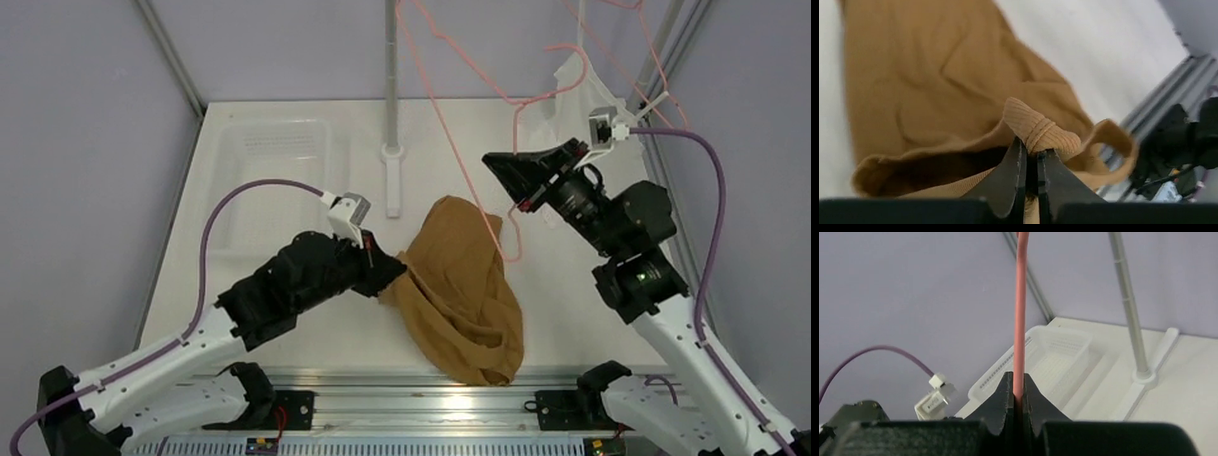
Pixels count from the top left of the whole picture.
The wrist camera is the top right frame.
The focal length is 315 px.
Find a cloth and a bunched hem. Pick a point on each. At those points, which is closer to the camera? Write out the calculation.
Cloth: at (926, 64), depth ~ 34.2 cm
Bunched hem: at (1040, 131), depth ~ 12.7 cm
Compare the depths: 12.7 < 34.2
Answer: bunched hem
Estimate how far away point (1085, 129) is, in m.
0.434
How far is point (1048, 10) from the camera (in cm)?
47.6
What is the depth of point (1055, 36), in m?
0.470
